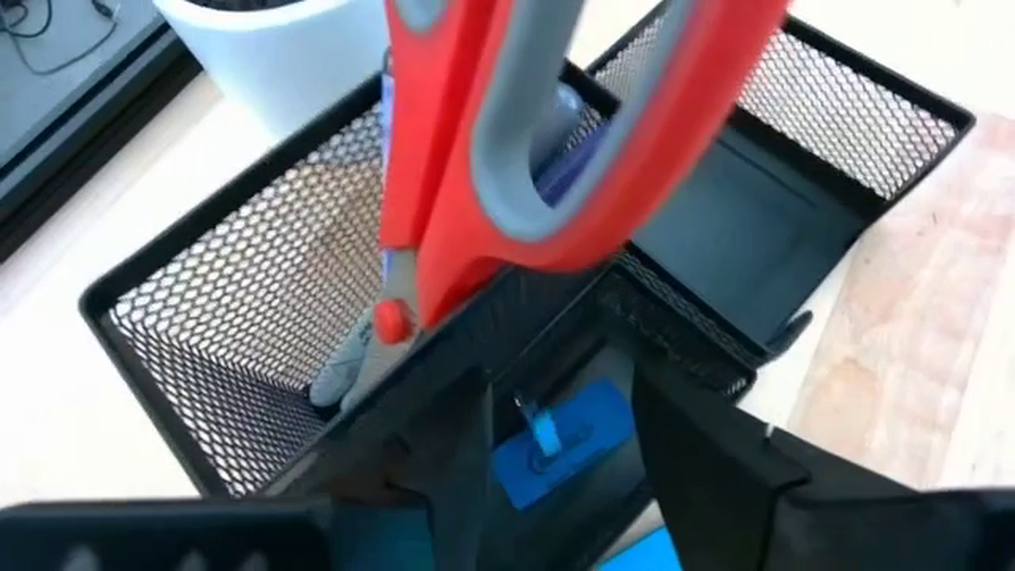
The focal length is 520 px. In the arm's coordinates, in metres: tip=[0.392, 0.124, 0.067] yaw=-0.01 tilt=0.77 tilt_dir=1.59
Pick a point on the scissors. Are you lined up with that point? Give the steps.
Scissors: at (524, 143)
Spot straight below the gripper: (559, 380)
Error right in the picture ≈ -0.006 m
Error up in the picture ≈ 0.023 m
Picture right, in the arm's axes = (cos(yaw), sin(yaw)) = (cos(-0.01), sin(-0.01)) = (1.000, -0.010)
Picture up, in the arm's axes = (-sin(yaw), cos(yaw)) = (0.010, 1.000)
Move = error right · picture right + error up · picture up = -0.006 · (1.000, -0.010) + 0.023 · (0.010, 1.000) = (-0.006, 0.023) m
New position = tip + move = (0.392, 0.124) + (-0.006, 0.023) = (0.386, 0.147) m
Distance to move = √((-0.006)² + 0.023²) = 0.024 m
Lined up (within 0.02 m)? 0.024 ≥ 0.02, so no
